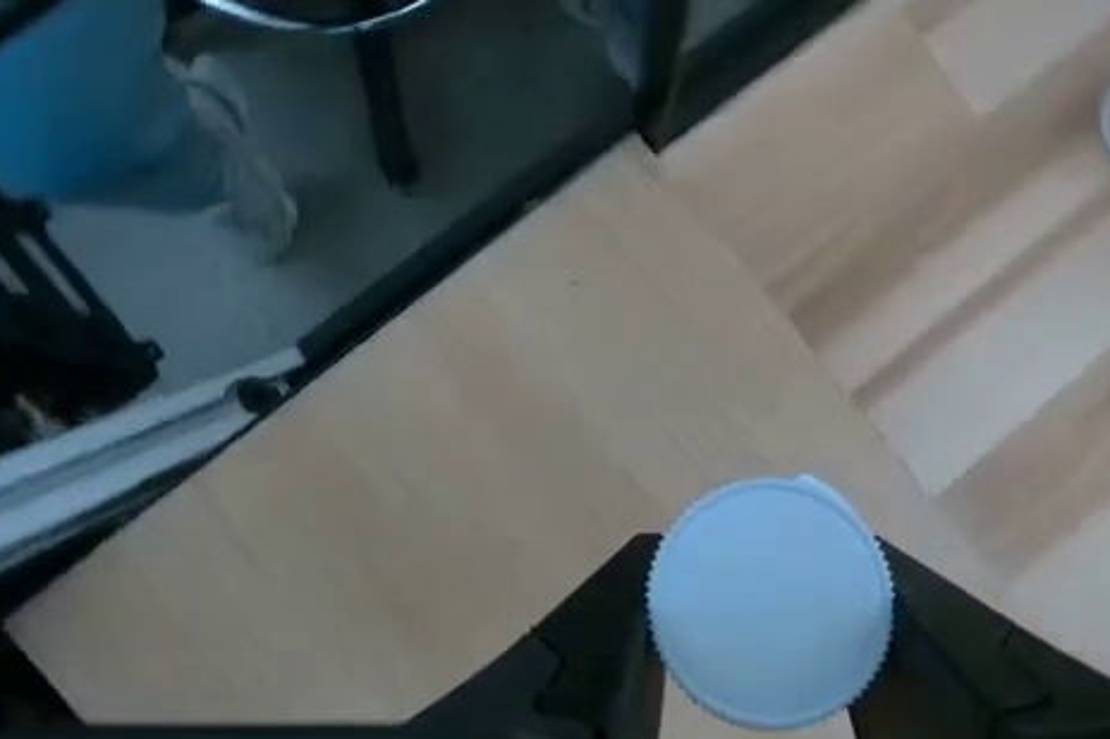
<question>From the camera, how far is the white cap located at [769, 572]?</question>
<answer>Approximately 8.3 cm</answer>
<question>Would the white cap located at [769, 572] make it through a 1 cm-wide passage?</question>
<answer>No</answer>
